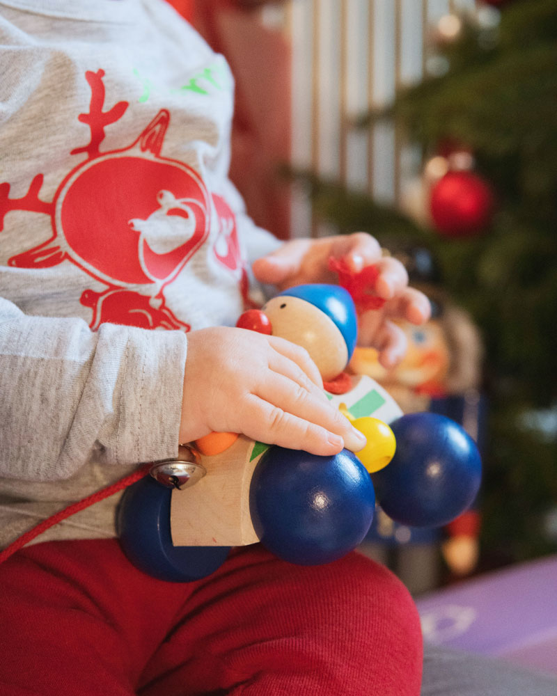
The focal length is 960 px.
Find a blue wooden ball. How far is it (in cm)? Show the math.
Pixel: (311, 504)
Endpoints: (250, 494), (372, 515)
Span in the image = sqrt((372 - 250)^2 + (515 - 494)^2) = 124 px
Physical span ≈ 4.6 cm
Distance from the camera = focal length * physical span / span in the image = 960 * 4.6 / 124 = 35.6 cm
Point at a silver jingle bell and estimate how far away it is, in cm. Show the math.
Pixel: (179, 470)
Endpoints: (151, 475), (200, 464)
Span in the image = sqrt((200 - 151)^2 + (475 - 464)^2) = 50 px
Physical span ≈ 2.0 cm
Distance from the camera = focal length * physical span / span in the image = 960 * 2.0 / 50 = 38.4 cm
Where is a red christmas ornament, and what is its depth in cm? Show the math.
Pixel: (461, 204)
Endpoints: (457, 236), (466, 171)
Span in the image = sqrt((466 - 457)^2 + (236 - 171)^2) = 66 px
Physical span ≈ 5.8 cm
Distance from the camera = focal length * physical span / span in the image = 960 * 5.8 / 66 = 84.4 cm
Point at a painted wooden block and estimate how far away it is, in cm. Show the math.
Pixel: (235, 473)
Endpoints: (173, 534), (379, 385)
Span in the image = sqrt((379 - 173)^2 + (534 - 385)^2) = 254 px
Physical span ≈ 10.1 cm
Distance from the camera = focal length * physical span / span in the image = 960 * 10.1 / 254 = 38.2 cm
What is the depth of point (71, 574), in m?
0.407
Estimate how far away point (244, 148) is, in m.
1.098
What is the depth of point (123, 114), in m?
0.438
